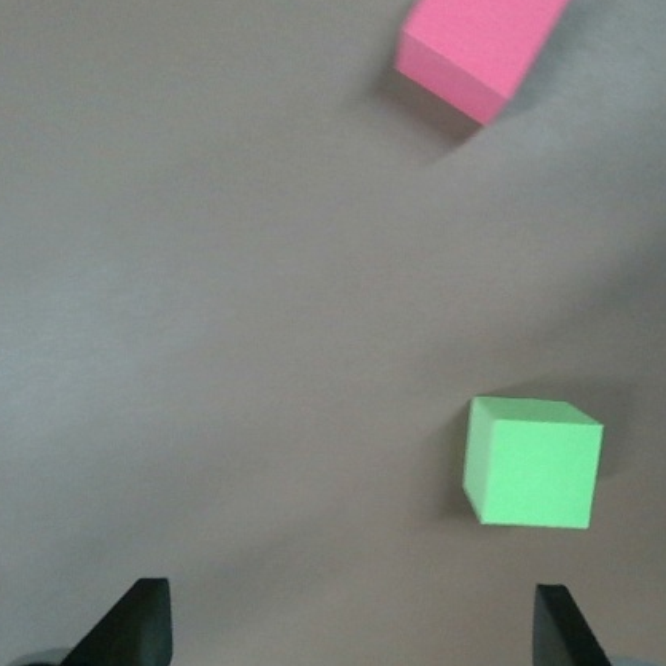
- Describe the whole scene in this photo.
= A pink block and a light green block sit apart on a plain grey surface, with the pink one cut off by the top edge. Two dark gripper fingers reach in from the bottom of the view. Soft shadows fall around the blocks.
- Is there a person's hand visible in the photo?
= No, no hand is visible.
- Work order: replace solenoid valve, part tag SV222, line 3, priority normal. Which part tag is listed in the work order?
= The part tag listed is SV222.
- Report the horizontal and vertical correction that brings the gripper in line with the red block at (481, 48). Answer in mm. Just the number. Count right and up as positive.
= +53, +209
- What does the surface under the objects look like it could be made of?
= It looks like a smooth, matte grey sheet, though the exact material is hard to tell.
